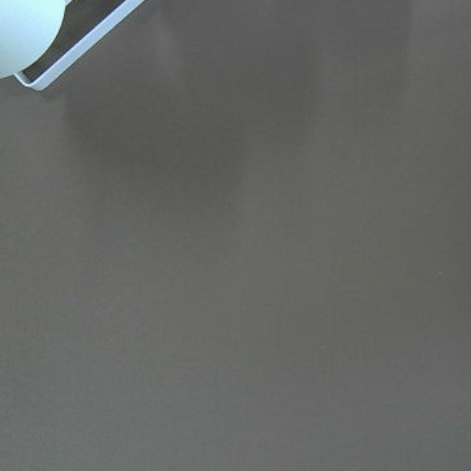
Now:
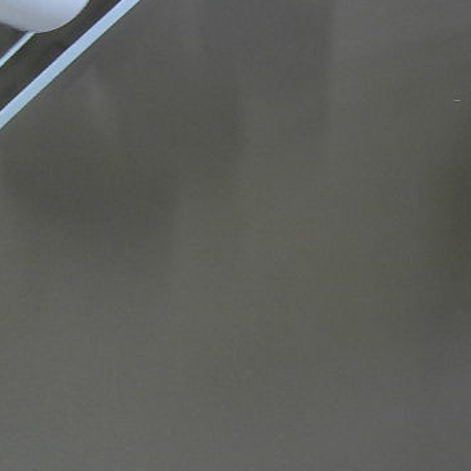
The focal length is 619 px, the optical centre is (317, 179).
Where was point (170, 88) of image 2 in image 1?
[239, 39]
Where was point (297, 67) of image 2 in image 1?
[374, 23]
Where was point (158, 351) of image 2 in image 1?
[215, 311]
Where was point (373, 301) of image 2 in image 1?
[440, 274]
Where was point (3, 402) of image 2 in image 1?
[55, 352]
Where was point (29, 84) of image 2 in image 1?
[94, 27]
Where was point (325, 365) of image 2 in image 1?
[386, 337]
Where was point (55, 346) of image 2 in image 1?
[109, 299]
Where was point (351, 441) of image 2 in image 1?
[409, 416]
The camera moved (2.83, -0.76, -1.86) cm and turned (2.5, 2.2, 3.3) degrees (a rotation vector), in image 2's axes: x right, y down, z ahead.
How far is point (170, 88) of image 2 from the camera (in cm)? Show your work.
Same point in image 1: (239, 39)
Lens distortion: small
Without the rotation = (239, 39) rotated by (-2.5, -2.2, -3.3) degrees = (208, 72)
Disparity in x = 208 − 170 = 38 px
Pixels from centre = 208 − 317 = -109 px
Depth = (focal length × move right − pixels from centre × move ahead) / disparity = (619 × 2.83 − (-109) × (-1.86)) / 38 = (1751.77 − 202.74) / 38 = 1549.03 / 38 = 40.8 cm
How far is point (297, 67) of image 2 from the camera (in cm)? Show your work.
Same point in image 1: (374, 23)
Lens distortion: small
Without the rotation = (374, 23) rotated by (-2.5, -2.2, -3.3) degrees = (341, 49)
Disparity in x = 341 − 297 = 44 px
Pixels from centre = 341 − 317 = 24 px
Depth = (focal length × move right − pixels from centre × move ahead) / disparity = (619 × 2.83 − 24 × (-1.86)) / 44 = (1751.77 − (-44.64)) / 44 = 1796.41 / 44 = 40.8 cm
